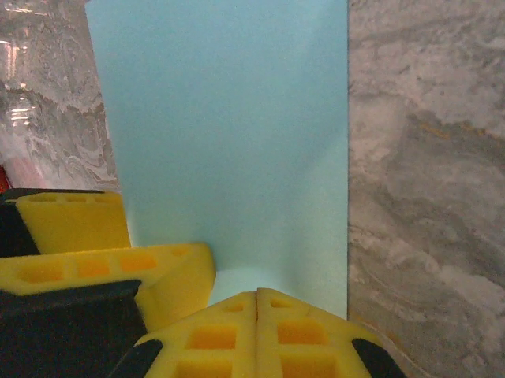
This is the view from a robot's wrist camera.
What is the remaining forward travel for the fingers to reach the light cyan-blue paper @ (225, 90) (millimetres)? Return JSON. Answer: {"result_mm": 29}
